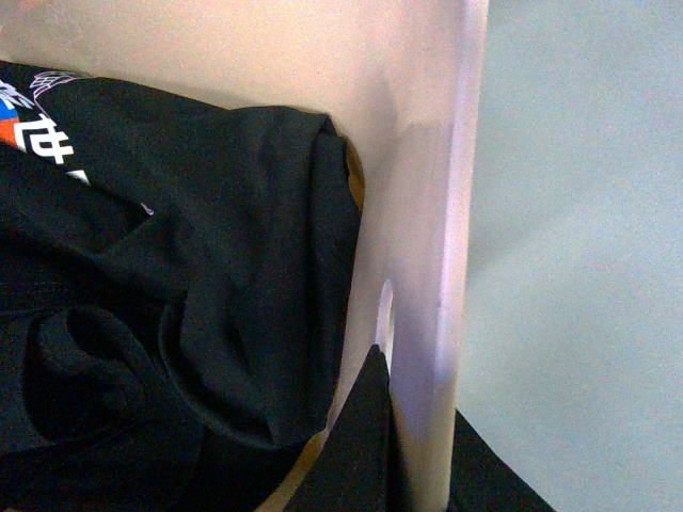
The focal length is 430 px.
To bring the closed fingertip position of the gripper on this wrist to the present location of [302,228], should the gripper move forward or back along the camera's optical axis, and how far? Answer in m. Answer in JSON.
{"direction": "forward", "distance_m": 0.098}

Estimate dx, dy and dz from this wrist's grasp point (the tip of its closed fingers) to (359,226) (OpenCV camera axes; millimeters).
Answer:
(0, -38, 98)

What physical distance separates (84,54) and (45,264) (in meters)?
0.11

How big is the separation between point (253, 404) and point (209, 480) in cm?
5.9

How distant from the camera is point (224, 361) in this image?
0.19 meters

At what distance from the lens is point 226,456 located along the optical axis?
215mm

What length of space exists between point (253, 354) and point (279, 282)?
0.114ft

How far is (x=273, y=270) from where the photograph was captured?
0.19m

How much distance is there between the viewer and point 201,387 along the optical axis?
197mm

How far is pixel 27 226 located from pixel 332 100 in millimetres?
169

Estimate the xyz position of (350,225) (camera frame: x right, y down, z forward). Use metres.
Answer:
(0.004, -0.017, 0.200)

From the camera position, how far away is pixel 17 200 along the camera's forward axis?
215 mm

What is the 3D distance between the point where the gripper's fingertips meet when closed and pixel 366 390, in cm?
2.1

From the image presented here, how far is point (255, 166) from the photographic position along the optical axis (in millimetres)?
205

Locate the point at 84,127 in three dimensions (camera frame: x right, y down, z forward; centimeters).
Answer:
(-13.0, -6.7, 21.2)

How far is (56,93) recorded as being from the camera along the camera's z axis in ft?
0.70

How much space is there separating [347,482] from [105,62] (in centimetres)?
24.0

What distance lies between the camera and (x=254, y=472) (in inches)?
8.44

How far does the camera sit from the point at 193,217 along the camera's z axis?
0.646 feet

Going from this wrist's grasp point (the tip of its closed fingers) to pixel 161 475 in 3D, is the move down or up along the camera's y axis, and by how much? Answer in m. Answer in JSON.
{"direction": "down", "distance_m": 0.084}

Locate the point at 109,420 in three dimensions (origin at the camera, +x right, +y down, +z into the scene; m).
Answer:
(-0.117, 0.080, 0.212)
